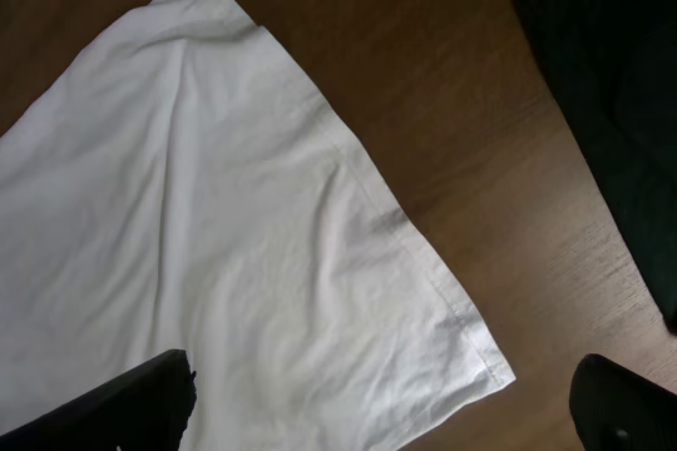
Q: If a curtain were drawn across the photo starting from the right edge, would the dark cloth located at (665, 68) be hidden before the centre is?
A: Yes.
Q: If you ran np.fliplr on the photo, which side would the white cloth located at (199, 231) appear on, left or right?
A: Right.
